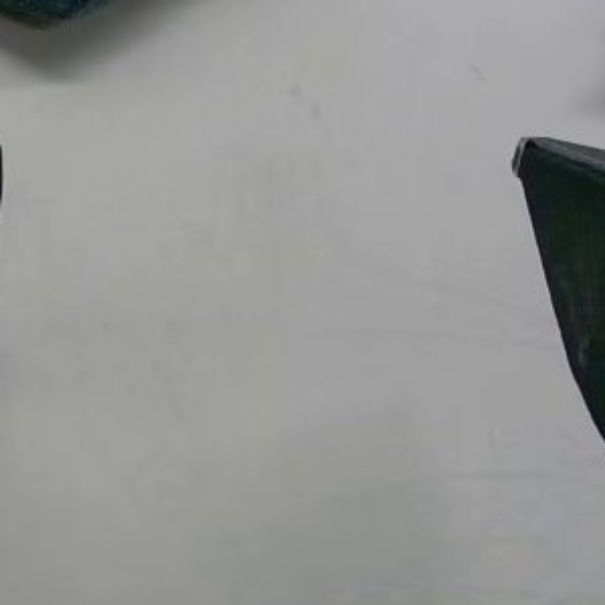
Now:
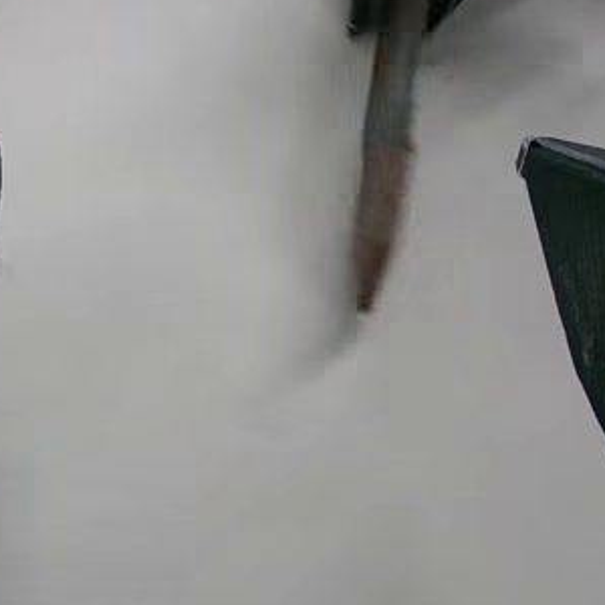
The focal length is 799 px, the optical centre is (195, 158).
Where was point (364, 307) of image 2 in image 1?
out of view
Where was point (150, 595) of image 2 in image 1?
out of view
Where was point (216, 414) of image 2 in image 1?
out of view
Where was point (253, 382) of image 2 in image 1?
out of view
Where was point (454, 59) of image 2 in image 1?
out of view
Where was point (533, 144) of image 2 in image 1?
on the gripper
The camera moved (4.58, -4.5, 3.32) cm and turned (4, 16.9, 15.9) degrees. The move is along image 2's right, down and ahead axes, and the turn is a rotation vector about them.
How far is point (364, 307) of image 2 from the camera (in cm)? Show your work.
Match in image 1: out of view, so can't triangulate
Depth by eye ~ 17.5 cm
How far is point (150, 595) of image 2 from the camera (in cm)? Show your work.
Match in image 1: out of view, so can't triangulate
Depth by eye ~ 12.5 cm
